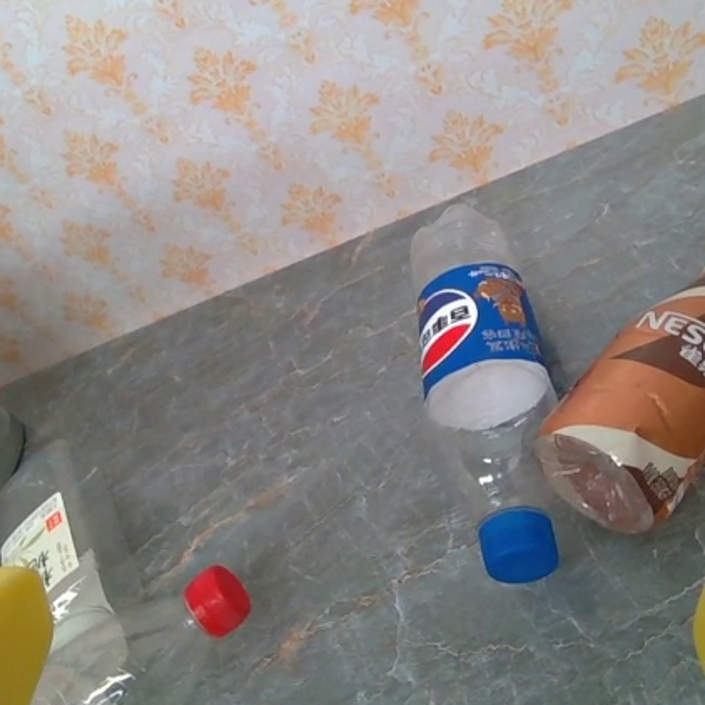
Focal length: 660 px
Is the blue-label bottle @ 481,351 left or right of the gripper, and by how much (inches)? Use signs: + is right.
2.1
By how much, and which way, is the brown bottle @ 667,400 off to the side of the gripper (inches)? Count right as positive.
4.3
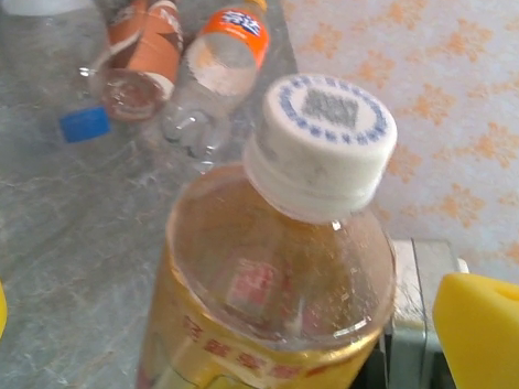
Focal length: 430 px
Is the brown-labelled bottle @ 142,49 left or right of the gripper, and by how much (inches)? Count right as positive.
-2.1
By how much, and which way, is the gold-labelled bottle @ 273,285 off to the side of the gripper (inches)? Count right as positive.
0.5
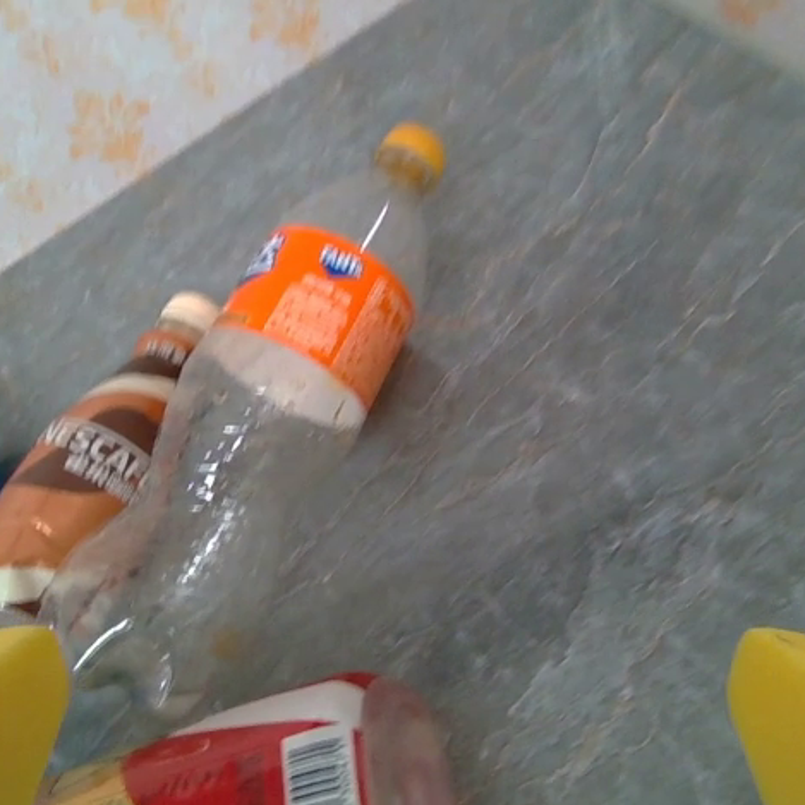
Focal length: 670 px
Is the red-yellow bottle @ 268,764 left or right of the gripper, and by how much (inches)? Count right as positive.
-1.2
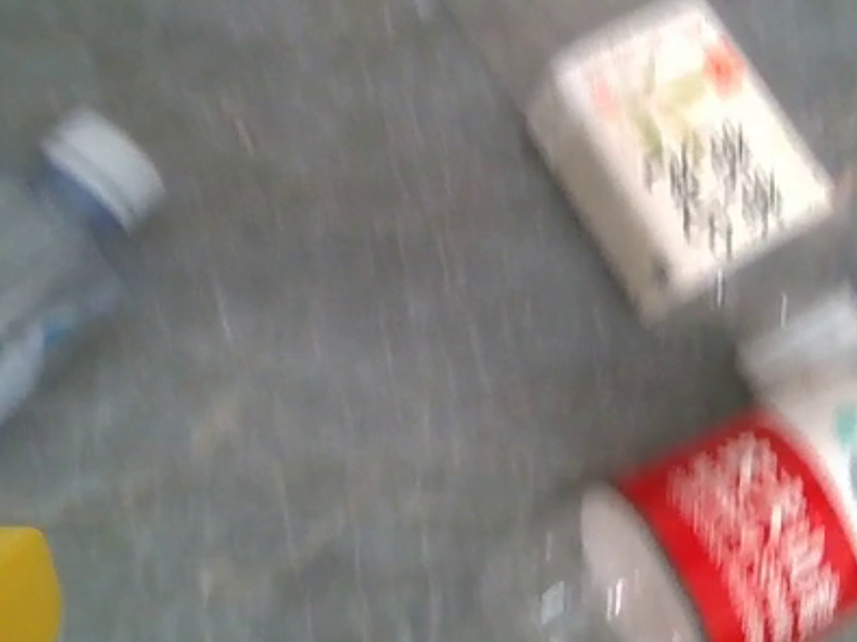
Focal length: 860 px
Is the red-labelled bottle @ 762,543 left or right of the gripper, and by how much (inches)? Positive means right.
2.8
